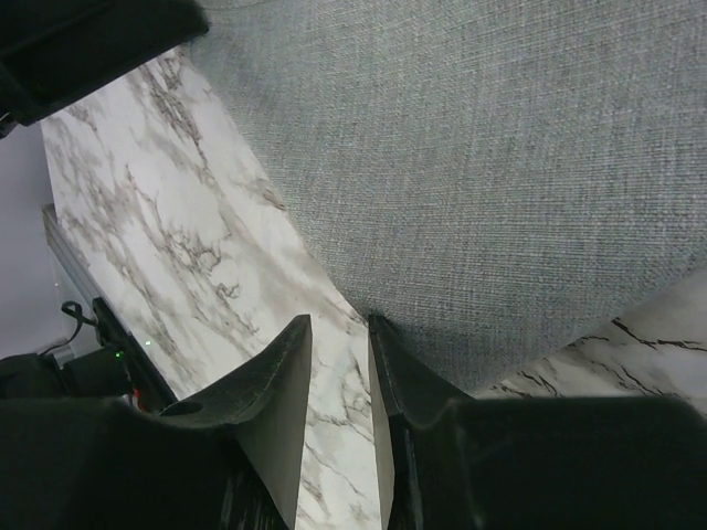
Operator: depth of pixel column 610, row 171
Use cm. Use a full sentence.
Robot: Judging by eye, pixel column 610, row 171 is 10.9cm from the camera.
Operator: Depth estimate for pixel column 629, row 308, please. Use cm. Use a full sentence.
Robot: In camera coordinates, pixel column 629, row 308 has a depth of 11.7cm.
Operator: For the log: distance between pixel column 610, row 171 and pixel column 154, row 52? Use cm. Use a full sentence.
Robot: From pixel column 610, row 171 to pixel column 154, row 52 it is 18.6cm.
Operator: Which one is closer to the lens, pixel column 73, row 107 or pixel column 260, row 464, in this image? Use a full sentence.
Robot: Measured from the camera, the closer of pixel column 73, row 107 and pixel column 260, row 464 is pixel column 260, row 464.
Operator: Which sits closer to the camera, pixel column 212, row 346 or pixel column 154, row 52, in this frame? Use a full sentence.
Robot: Of pixel column 212, row 346 and pixel column 154, row 52, the camera is closer to pixel column 154, row 52.
Operator: Give the 3D distance separating pixel column 73, row 107 and pixel column 629, row 308. Use cm. Use a full sentence.
Robot: distance from pixel column 73, row 107 to pixel column 629, row 308 is roughly 49.3cm
